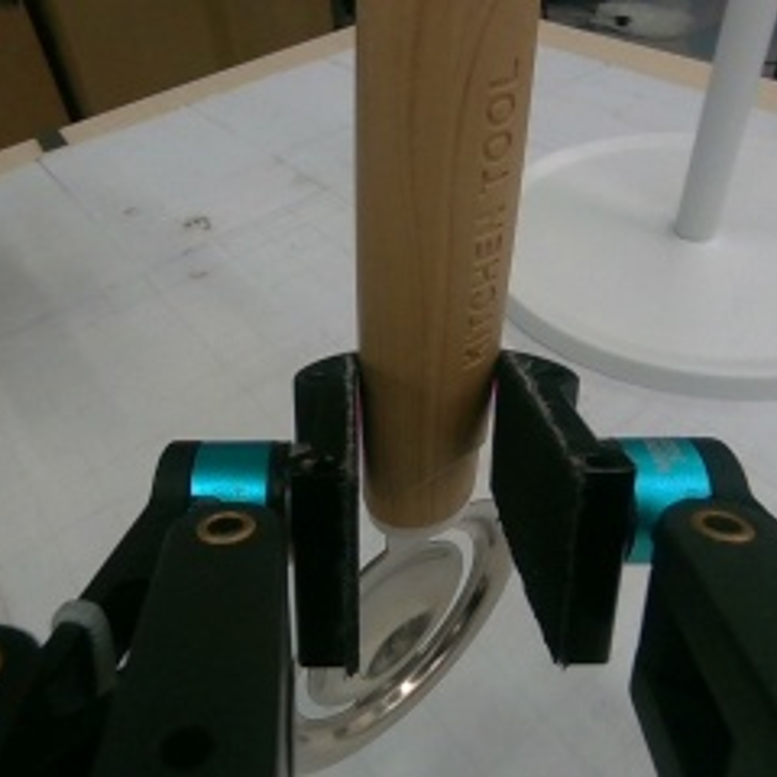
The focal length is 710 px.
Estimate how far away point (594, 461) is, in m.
0.075
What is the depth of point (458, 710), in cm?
20.2
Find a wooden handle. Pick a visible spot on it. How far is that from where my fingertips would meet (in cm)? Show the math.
Where the fingertips would meet: pixel (410, 428), depth ~ 11.2 cm
Wooden handle: pixel (445, 50), depth ~ 7.7 cm
Forward = object depth - fingertip depth = 7.7 - 11.2 = -3.5 cm
Right of the fingertips ~ 0.1 cm
Down from the fingertips ~ -4.3 cm
Total distance = sqrt(forward**2 + right**2 + down**2) = sqrt((-3.5)**2 + 0.1**2 + (-4.3)**2) = 5.5 cm
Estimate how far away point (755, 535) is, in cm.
6.5
